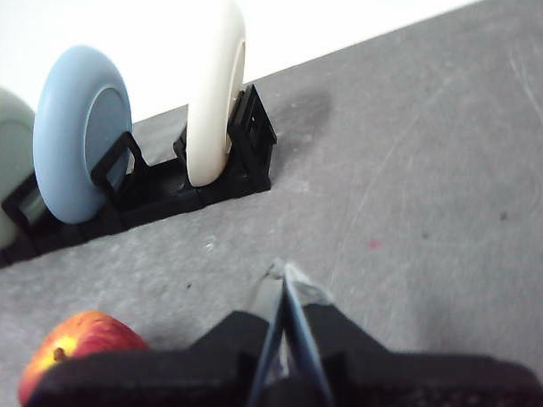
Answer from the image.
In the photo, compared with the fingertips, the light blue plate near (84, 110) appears higher.
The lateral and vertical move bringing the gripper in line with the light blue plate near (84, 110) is 0.196 m to the left and 0.007 m up.
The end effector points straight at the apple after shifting 0.112 m to the left and 0.088 m down.
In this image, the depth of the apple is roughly 0.237 m.
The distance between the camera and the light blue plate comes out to 0.398 m.
